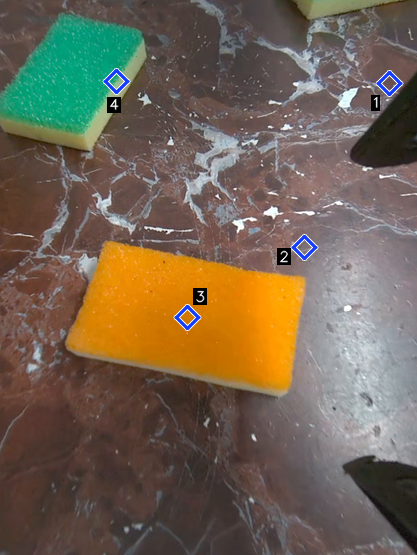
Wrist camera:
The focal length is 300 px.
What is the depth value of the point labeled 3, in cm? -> About 17.1 centimetres.
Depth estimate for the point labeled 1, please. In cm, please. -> About 28.6 centimetres.
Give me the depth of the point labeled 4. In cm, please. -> About 25.3 centimetres.
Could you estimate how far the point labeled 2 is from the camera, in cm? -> About 21.3 centimetres.
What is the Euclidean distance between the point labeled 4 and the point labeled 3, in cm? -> About 20.0 centimetres.
